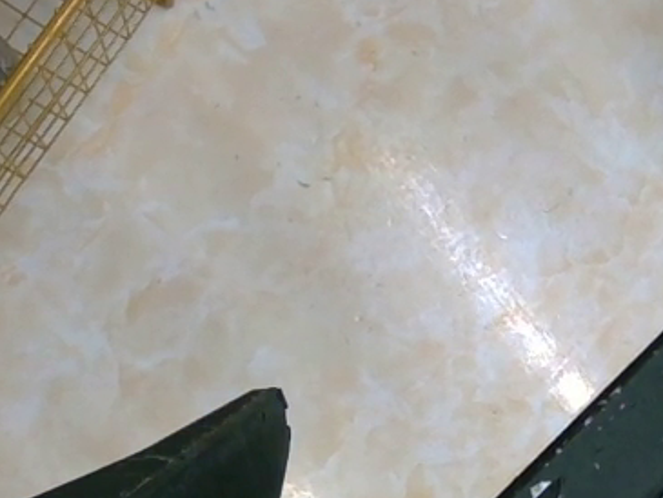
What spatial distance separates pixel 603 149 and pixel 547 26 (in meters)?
0.07

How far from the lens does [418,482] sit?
1.222 feet

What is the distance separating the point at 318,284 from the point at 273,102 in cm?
8.6

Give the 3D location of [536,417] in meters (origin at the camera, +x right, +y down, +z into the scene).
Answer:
(0.105, 0.086, 0.386)

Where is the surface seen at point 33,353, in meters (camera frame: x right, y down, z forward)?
(-0.119, 0.044, 0.352)

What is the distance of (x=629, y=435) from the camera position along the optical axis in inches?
15.44

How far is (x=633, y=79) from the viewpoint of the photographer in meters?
0.42

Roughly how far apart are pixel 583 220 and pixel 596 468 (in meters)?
0.13

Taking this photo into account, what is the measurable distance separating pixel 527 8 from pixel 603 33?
0.152ft

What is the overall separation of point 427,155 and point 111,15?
0.492ft

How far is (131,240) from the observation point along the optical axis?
1.193 ft

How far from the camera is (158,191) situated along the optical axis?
0.37 meters

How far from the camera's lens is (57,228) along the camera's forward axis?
0.36m

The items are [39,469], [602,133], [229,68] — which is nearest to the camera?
[39,469]

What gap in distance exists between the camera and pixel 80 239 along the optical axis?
0.36 metres

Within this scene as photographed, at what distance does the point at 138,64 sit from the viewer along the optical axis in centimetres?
37.3

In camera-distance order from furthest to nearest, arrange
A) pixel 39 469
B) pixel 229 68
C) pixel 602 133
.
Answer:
pixel 602 133 → pixel 229 68 → pixel 39 469

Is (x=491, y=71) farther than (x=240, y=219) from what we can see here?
Yes

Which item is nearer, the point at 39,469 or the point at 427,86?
the point at 39,469

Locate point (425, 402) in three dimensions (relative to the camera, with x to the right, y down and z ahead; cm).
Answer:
(4.6, 7.4, 37.7)

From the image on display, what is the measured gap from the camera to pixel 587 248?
402 millimetres

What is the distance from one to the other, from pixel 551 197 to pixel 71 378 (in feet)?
0.79
